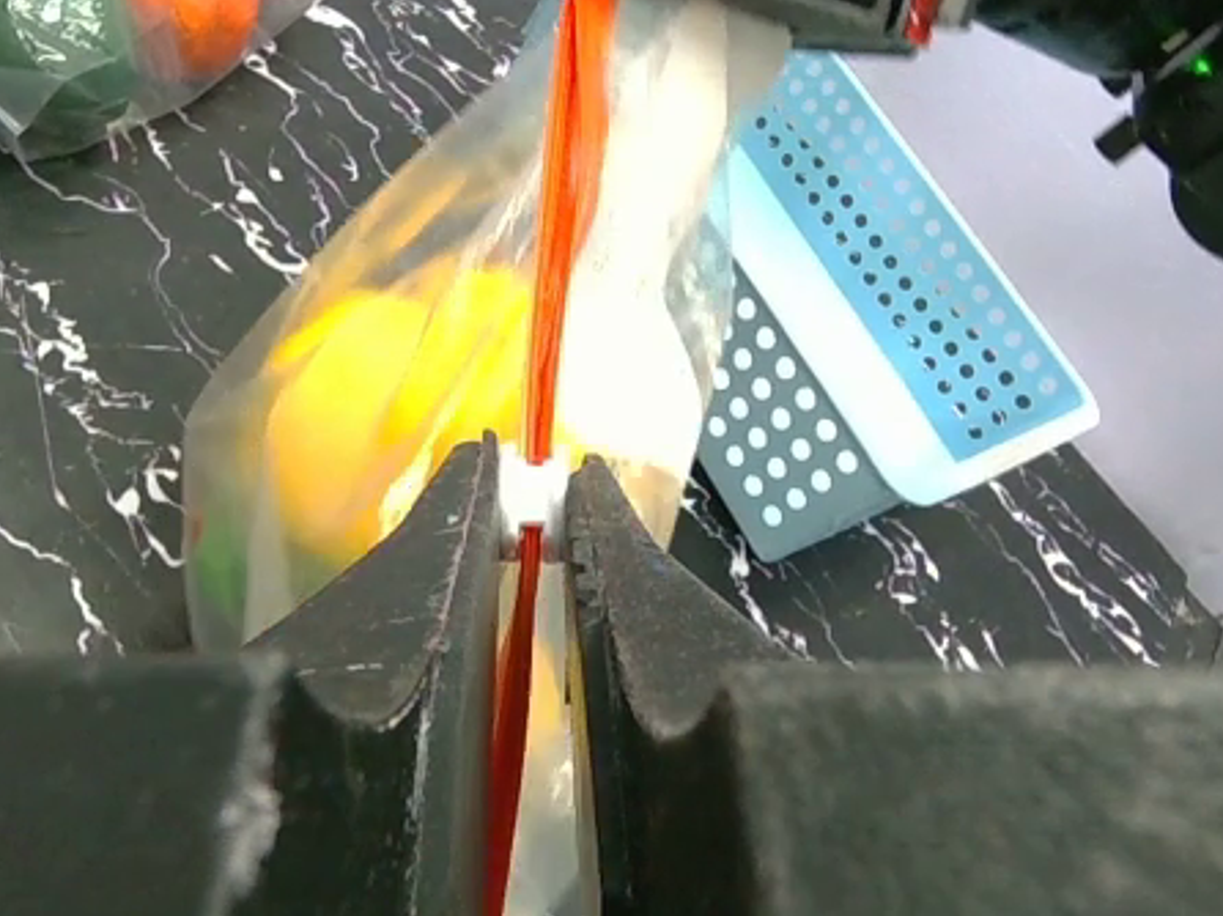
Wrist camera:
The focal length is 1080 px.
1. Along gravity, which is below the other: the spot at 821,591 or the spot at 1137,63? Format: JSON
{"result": "spot at 821,591"}
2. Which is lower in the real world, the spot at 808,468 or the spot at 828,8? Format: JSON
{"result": "spot at 808,468"}
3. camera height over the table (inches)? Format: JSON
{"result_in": 12.1}
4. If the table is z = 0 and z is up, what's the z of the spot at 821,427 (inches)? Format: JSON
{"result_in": 2.8}
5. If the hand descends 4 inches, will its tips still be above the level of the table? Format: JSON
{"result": true}
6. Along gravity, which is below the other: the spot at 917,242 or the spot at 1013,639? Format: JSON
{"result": "spot at 1013,639"}
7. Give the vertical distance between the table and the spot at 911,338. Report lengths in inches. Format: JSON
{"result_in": 0.9}
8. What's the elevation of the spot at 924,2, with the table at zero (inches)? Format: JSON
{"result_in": 9.5}
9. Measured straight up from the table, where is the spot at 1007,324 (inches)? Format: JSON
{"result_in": 2.8}
